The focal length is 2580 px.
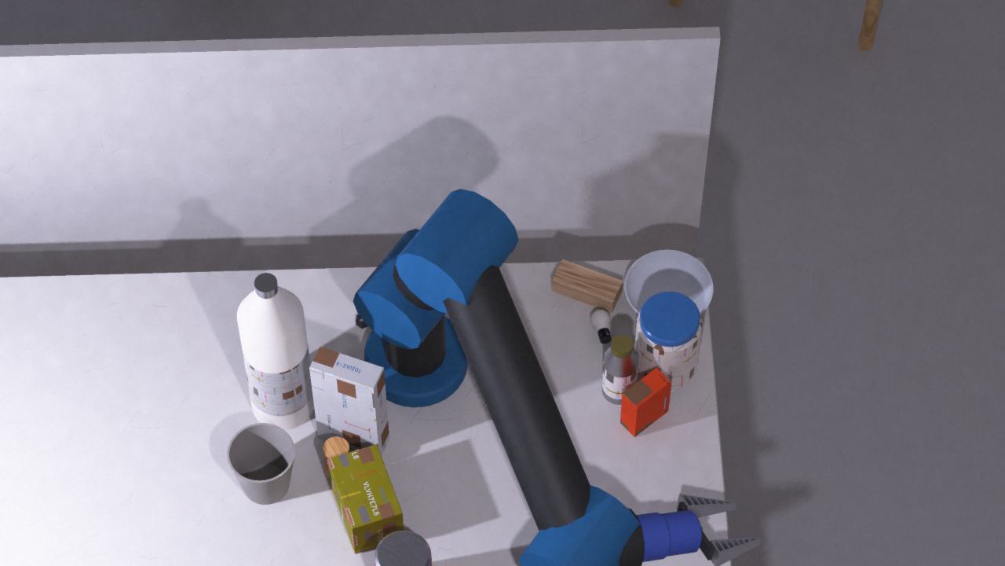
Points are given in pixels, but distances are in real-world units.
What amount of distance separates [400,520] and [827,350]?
140.3cm

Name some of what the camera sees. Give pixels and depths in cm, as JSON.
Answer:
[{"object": "bottle", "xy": [275, 354], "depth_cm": 339.9}, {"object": "cup", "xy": [262, 461], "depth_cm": 353.2}]

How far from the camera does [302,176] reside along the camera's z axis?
3.76 m

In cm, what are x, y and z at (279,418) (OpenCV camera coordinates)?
(-30.7, 18.6, 354.2)

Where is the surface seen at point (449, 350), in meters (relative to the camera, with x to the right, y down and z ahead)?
(-0.074, 0.094, 3.599)

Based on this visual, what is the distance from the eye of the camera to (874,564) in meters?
4.39

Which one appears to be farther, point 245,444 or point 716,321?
point 716,321

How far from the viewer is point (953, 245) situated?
4.74 m

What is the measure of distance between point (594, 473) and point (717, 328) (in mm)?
1159

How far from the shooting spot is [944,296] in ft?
15.37

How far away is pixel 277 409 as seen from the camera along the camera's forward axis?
11.555 feet

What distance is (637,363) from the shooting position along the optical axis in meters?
3.53

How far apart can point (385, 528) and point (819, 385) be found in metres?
1.36

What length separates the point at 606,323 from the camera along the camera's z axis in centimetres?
363.6

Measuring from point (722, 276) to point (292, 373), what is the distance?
1436 millimetres

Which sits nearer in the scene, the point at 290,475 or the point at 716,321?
the point at 290,475

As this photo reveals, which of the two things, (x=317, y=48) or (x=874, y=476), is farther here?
(x=874, y=476)

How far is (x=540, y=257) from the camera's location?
396.0 centimetres
